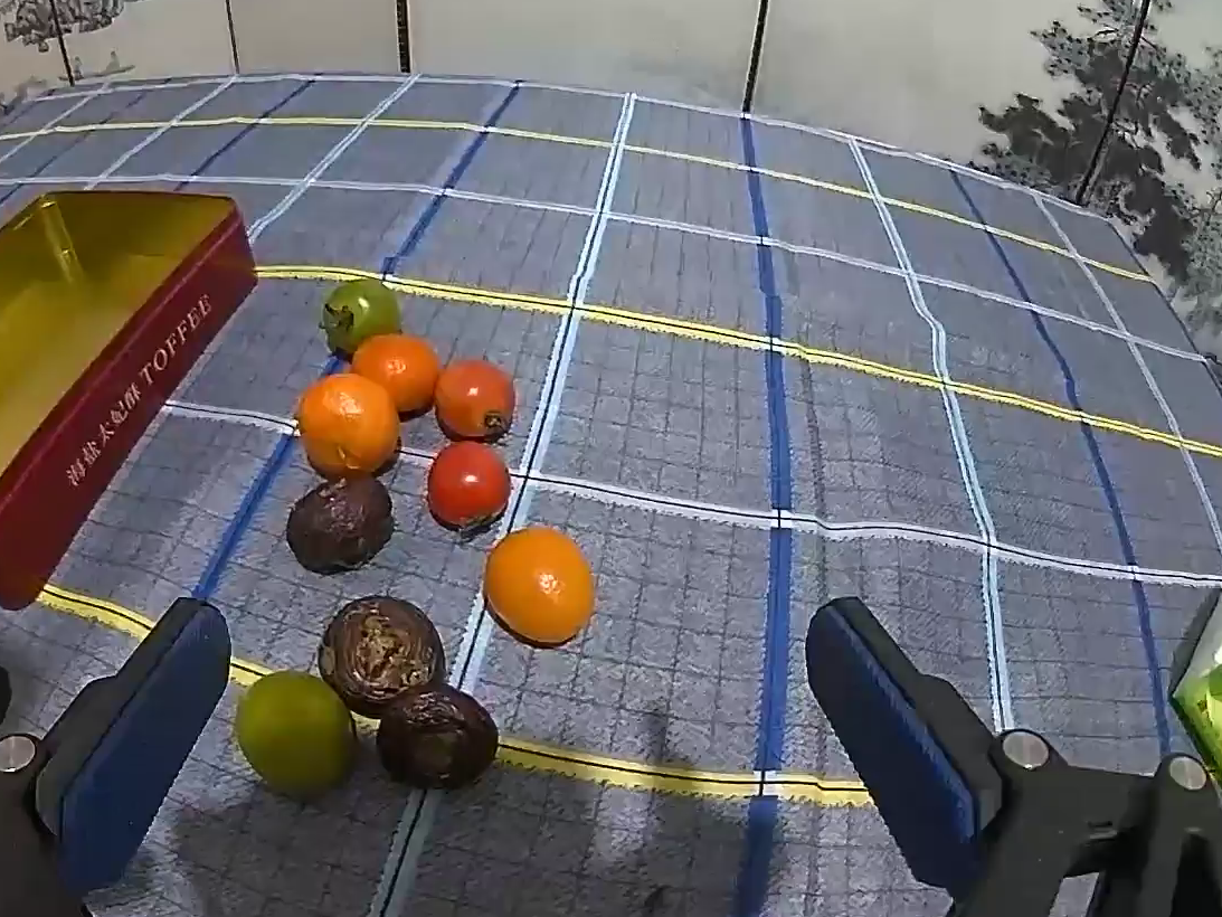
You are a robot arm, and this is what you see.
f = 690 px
Determine the physical width of the red tomato at (469, 480). (in centimetres) Round it. Format: JSON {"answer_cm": 3}
For the green fruit at (295, 731) and the orange fruit at (344, 414), whose distance to the camera is larger? Format: JSON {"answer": "orange fruit"}
